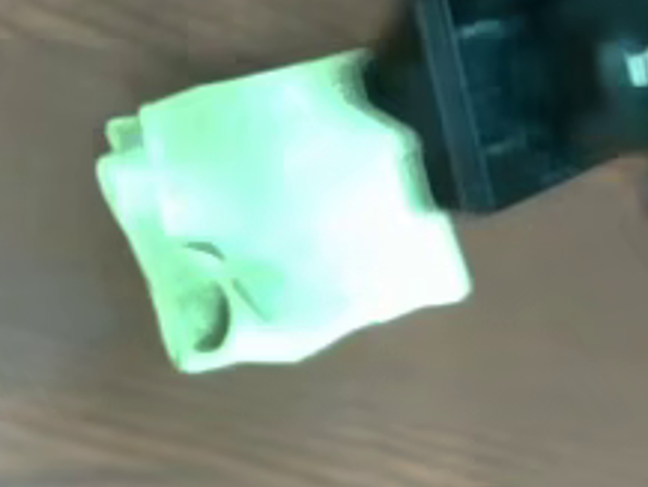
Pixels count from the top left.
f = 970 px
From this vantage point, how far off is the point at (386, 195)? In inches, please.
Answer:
Estimated at 17.1 inches.
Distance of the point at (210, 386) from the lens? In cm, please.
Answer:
Around 42.8 centimetres.
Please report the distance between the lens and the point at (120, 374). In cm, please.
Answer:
I'd say 41.2 centimetres.
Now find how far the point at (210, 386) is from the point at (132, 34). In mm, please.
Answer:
Looks like 172 millimetres.
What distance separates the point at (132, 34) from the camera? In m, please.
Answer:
I'd say 0.458 metres.
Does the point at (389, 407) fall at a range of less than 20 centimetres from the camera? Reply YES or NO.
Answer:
NO
